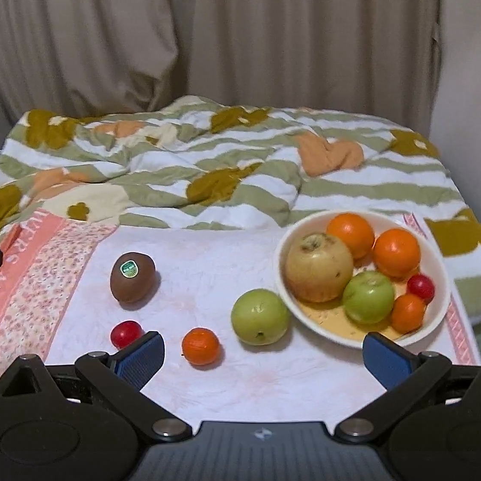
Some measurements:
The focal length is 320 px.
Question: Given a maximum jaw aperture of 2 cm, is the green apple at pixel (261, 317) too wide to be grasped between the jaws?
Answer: Yes

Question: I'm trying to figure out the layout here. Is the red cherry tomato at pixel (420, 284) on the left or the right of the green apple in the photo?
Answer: right

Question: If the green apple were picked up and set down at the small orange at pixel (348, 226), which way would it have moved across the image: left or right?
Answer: right

